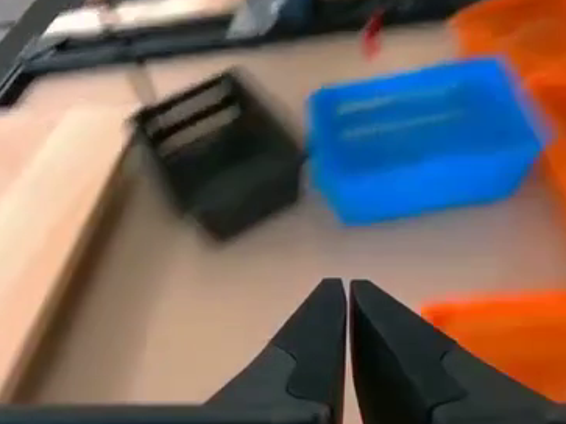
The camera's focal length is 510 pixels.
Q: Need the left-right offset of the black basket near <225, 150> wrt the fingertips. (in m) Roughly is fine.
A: 0.08 to the left
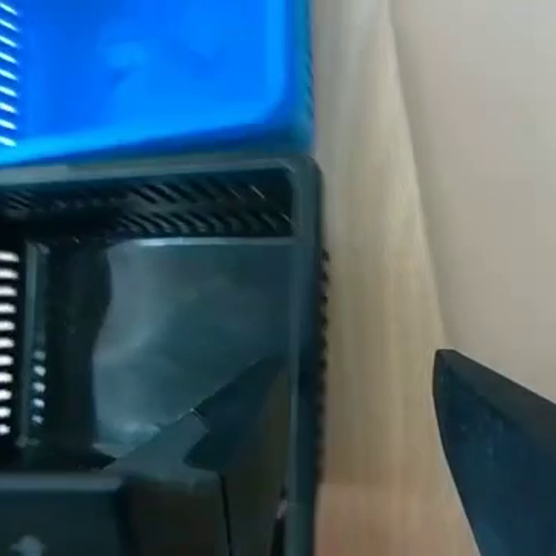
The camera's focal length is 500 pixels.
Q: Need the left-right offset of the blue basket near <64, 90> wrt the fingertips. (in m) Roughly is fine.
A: 0.13 to the left
